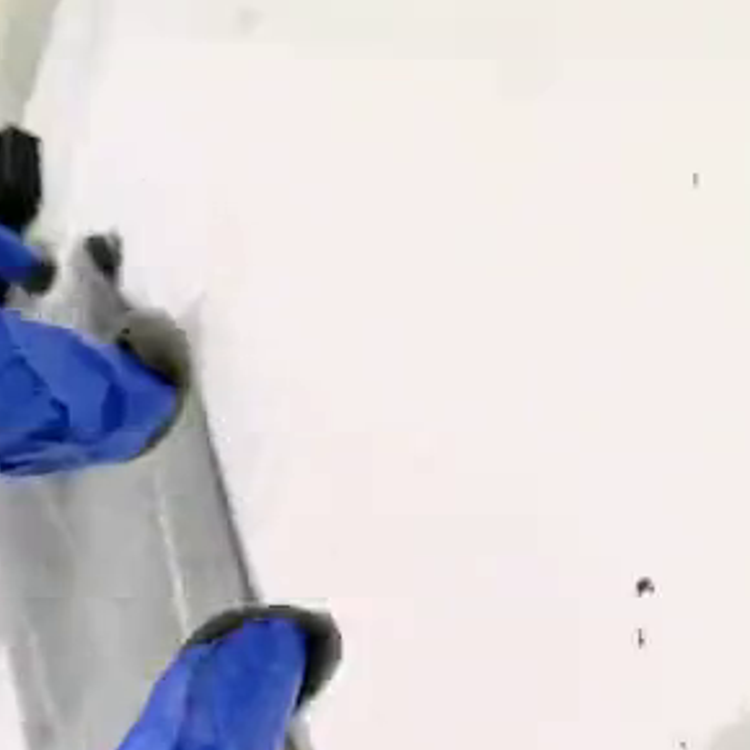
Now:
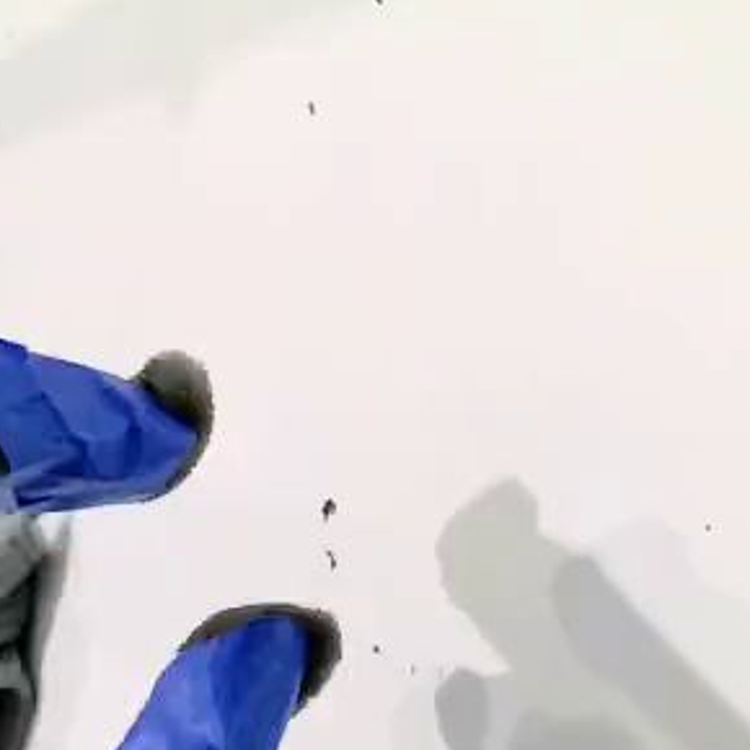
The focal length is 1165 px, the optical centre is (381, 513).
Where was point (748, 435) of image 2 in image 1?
out of view
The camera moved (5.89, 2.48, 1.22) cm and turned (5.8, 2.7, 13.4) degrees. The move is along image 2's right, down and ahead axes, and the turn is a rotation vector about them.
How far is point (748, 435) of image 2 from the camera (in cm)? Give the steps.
Same point in image 1: out of view, so can't triangulate
Depth by eye ≈ 13.3 cm
